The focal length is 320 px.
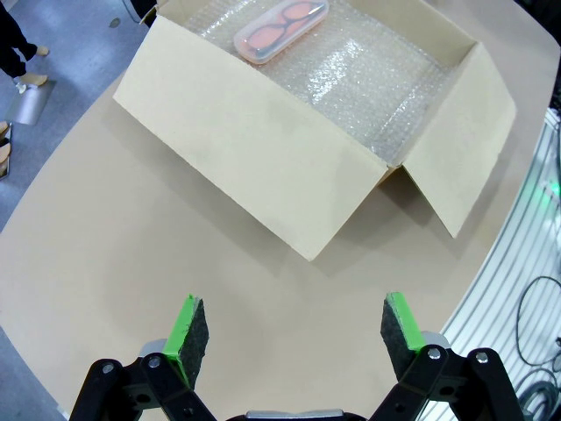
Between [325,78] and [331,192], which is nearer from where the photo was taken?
[331,192]

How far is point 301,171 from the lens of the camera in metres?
0.318

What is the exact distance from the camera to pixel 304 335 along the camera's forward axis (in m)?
0.363

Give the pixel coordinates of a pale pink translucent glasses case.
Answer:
(280, 30)

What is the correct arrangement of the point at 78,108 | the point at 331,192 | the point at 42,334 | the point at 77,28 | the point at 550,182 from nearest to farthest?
the point at 331,192, the point at 42,334, the point at 550,182, the point at 78,108, the point at 77,28

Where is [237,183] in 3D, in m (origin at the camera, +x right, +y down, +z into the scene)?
(-0.045, -0.034, 0.339)

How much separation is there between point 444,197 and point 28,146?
5.763ft

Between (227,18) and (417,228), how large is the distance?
419mm

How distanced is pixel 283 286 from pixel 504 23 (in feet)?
2.281

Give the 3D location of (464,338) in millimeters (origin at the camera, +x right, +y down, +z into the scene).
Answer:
(335, 225, 481)

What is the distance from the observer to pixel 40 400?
98.1 centimetres

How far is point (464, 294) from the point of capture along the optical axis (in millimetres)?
371

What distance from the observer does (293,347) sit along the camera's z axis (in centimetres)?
36.0

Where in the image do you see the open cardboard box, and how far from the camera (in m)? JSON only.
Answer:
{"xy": [264, 167], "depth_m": 0.328}

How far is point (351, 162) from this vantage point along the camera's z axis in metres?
0.301

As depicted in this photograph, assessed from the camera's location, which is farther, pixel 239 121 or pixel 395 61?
pixel 395 61

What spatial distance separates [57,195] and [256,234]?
309mm

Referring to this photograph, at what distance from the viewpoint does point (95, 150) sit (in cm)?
40.6

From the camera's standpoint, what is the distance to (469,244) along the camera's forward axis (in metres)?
0.383
